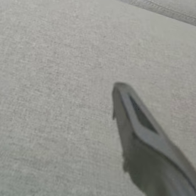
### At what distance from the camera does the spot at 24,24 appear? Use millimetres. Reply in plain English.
From the lens, the spot at 24,24 is about 263 mm away.

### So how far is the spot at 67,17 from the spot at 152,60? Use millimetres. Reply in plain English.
The segment joining the spot at 67,17 and the spot at 152,60 has a length of 93 mm.

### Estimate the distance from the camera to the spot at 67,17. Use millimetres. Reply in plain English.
The z-distance from the camera to the spot at 67,17 is 304 mm.

